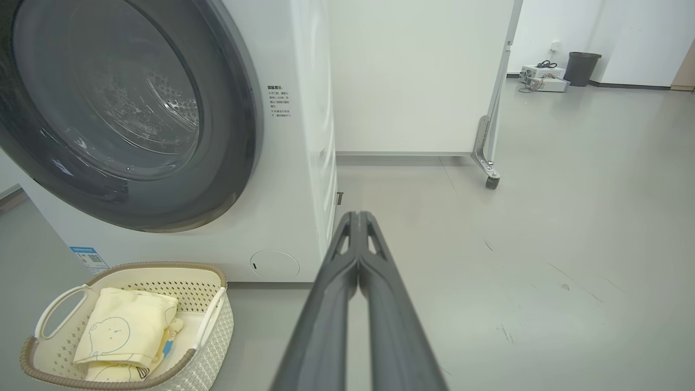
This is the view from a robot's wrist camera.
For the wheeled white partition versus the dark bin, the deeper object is the dark bin.
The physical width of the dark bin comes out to 0.2m.
